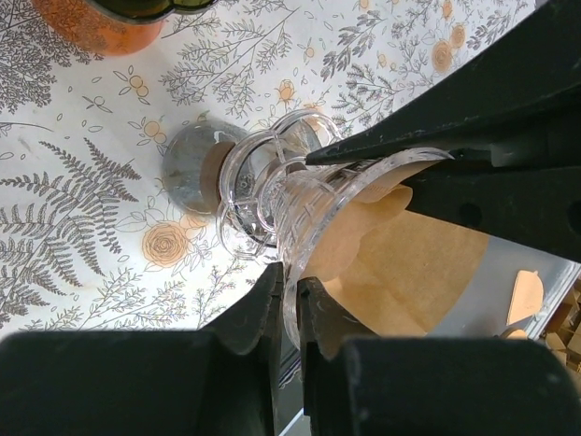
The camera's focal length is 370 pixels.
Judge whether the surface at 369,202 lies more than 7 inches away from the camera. No
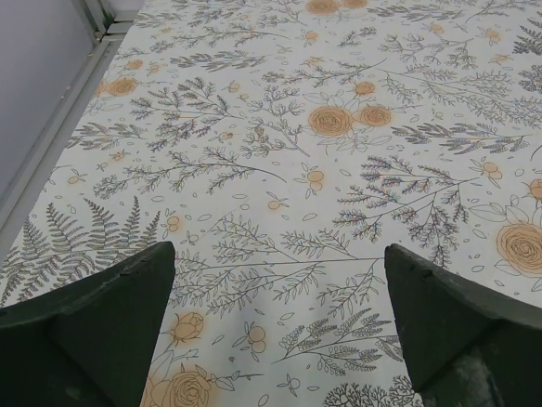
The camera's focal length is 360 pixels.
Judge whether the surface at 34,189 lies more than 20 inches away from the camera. No
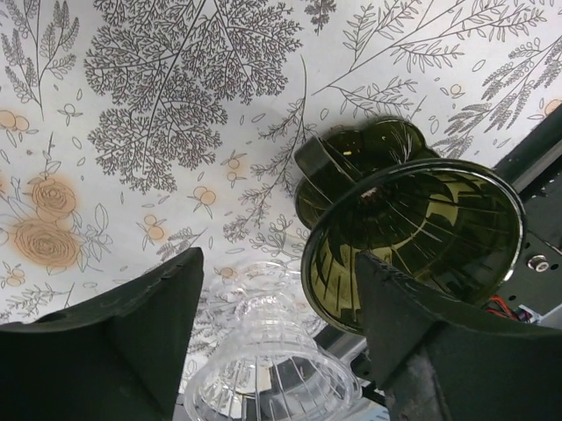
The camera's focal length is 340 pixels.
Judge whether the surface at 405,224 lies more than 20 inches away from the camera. No
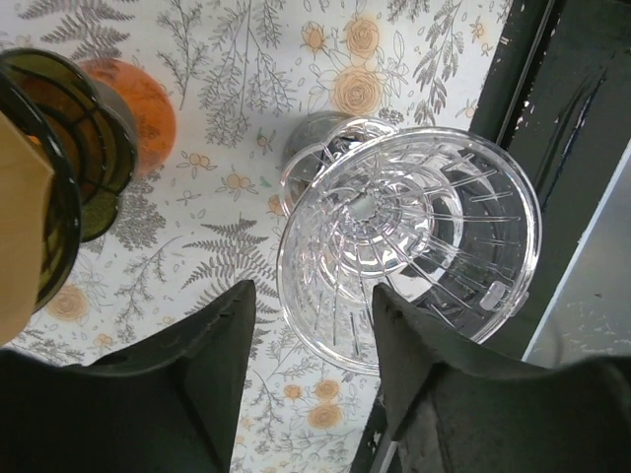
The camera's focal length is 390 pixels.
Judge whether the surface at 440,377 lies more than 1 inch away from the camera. Yes
